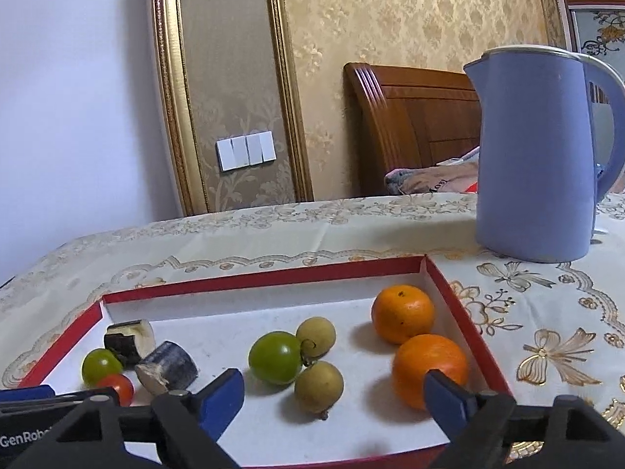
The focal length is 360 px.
- In which direction, leftward or rightward from the camera, would a sideways sweep of the tall blue kettle bring it into contact with the yellow-brown round fruit at (320, 385)?
- leftward
- If the only one of the yellow-brown round fruit at (320, 385) and the tall blue kettle left unmoved is the one nearest the lens, is the tall blue kettle left unmoved?
- no
- When painting this scene from back to front, would the tall blue kettle be painted before the yellow-brown round fruit at (320, 385)?
- yes
- Sweeping a ruler's edge top-to-bottom across the picture, which object does it meet first, the tall blue kettle or the yellow-brown round fruit at (320, 385)?
- the tall blue kettle
- Would pushing the tall blue kettle to the right, as seen from the camera, move it toward the yellow-brown round fruit at (320, 385)?
- no
